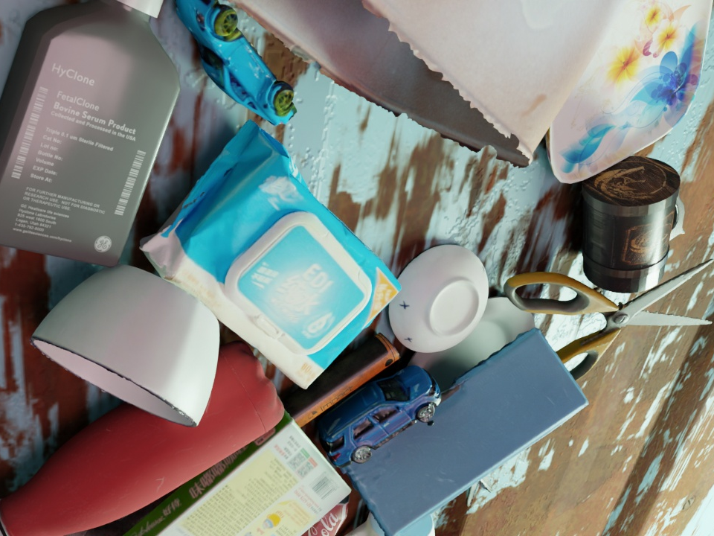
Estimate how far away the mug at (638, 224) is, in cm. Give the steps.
Endpoints: (631, 156), (631, 293)
Actual size ≈ 13.1 cm
Apparent size = 293 − 156 = 137 px
Focal length ≈ 680 px
Distance from the camera = focal length × actual size ÷ apparent size = 680 × 13.1 ÷ 137 = 65.0 cm
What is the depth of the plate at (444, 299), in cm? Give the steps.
Endpoints: (438, 246), (438, 351)
Actual size ≈ 9.4 cm
Apparent size = 351 − 246 = 105 px
Distance from the camera = focal length × actual size ÷ apparent size = 680 × 9.4 ÷ 105 = 60.9 cm
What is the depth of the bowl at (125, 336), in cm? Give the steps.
Endpoints: (40, 323), (205, 411)
Actual size ≈ 11.9 cm
Apparent size = √((205 − 40)² + (411 − 323)²) = 187 px
Distance from the camera = focal length × actual size ÷ apparent size = 680 × 11.9 ÷ 187 = 43.3 cm
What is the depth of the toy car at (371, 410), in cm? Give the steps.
Endpoints: (323, 448), (435, 381)
Actual size ≈ 11.8 cm
Apparent size = √((435 − 323)² + (448 − 381)²) = 131 px
Distance from the camera = focal length × actual size ÷ apparent size = 680 × 11.8 ÷ 131 = 61.3 cm
